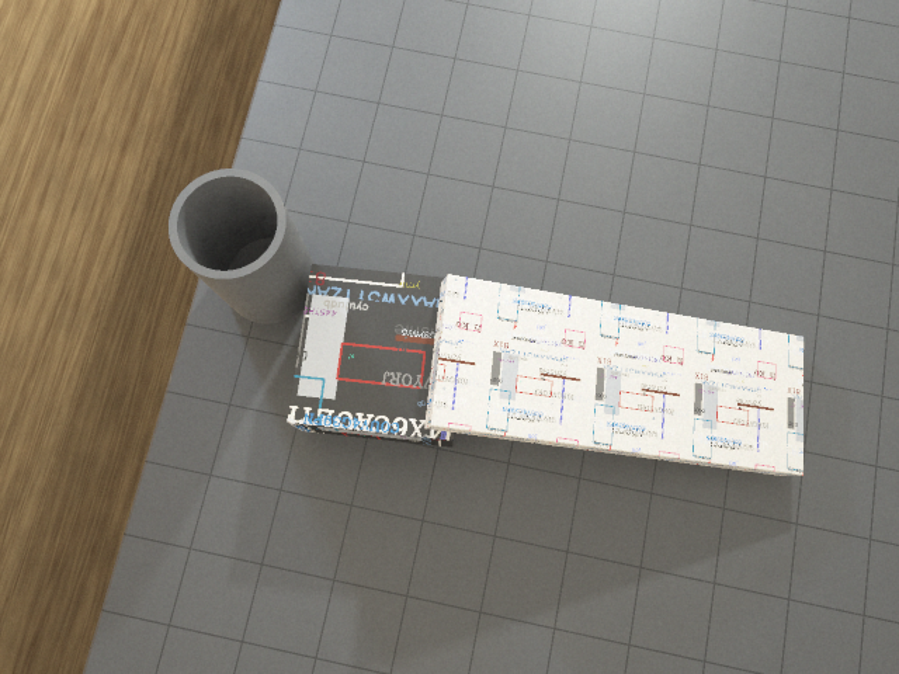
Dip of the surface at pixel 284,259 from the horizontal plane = 90°
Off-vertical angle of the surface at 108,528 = 0°
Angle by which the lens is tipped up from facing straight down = 13°
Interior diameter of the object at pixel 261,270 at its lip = 4 centimetres
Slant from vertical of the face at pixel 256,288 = 0°
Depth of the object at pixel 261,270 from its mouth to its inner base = 8 centimetres
